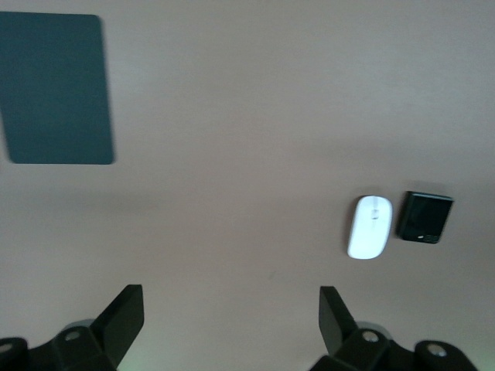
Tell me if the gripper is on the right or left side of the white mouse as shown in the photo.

left

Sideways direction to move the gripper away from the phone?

left

